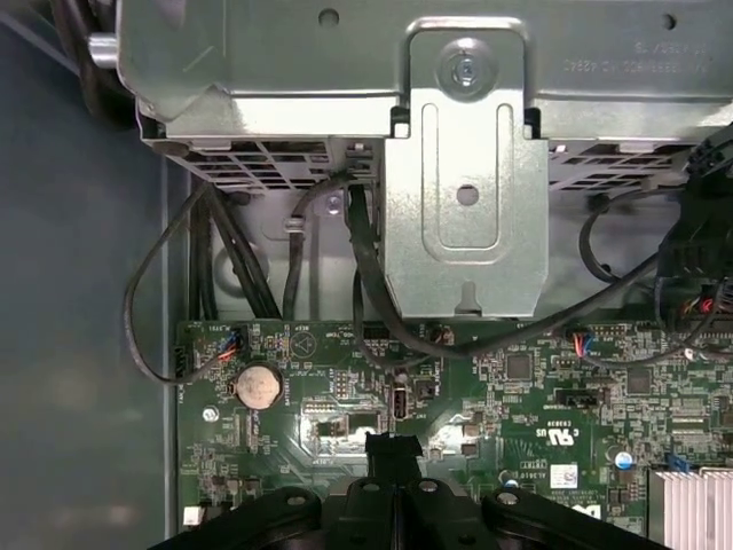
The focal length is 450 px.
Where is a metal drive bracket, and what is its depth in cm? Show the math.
Position in the image: (464, 251)
Edge pixels: (385, 167), (546, 167)
Apparent size = 546 - 385 = 161 px
Actual size ≈ 4.8 cm
Depth = focal length × actual size / apparent size = 450 × 4.8 / 161 = 13.4 cm
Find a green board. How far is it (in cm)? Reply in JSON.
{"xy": [497, 418], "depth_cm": 21.8}
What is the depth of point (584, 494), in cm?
21.9
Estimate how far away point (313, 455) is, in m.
0.217
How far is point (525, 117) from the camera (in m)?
0.139
